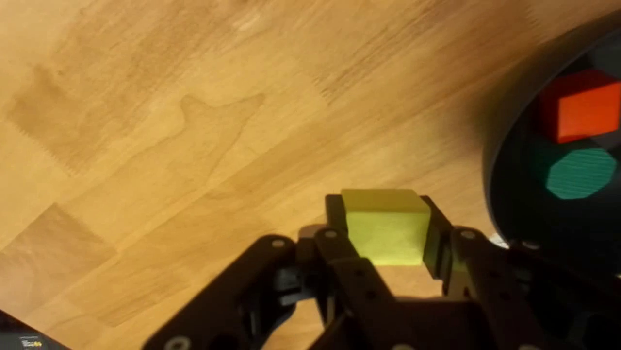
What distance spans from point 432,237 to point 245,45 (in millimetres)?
174

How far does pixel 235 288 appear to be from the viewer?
0.10 m

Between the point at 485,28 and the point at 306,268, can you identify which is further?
the point at 485,28

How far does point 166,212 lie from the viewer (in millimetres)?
330

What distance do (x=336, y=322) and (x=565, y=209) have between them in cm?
25.5

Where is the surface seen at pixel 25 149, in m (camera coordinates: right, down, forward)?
(-0.245, -0.024, 0.305)

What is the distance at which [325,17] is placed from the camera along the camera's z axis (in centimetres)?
22.5

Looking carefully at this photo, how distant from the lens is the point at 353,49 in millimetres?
234

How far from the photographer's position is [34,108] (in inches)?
11.09

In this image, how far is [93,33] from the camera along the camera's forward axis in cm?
24.4

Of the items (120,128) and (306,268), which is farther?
(120,128)

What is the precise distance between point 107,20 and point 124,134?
0.09m

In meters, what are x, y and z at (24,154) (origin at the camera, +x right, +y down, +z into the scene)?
(-0.249, -0.020, 0.308)

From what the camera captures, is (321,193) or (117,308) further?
(117,308)

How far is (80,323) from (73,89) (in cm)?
32.9

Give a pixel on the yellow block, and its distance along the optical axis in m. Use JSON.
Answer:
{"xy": [388, 233], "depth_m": 0.149}

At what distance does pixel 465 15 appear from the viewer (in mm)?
217

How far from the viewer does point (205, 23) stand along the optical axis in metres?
0.23
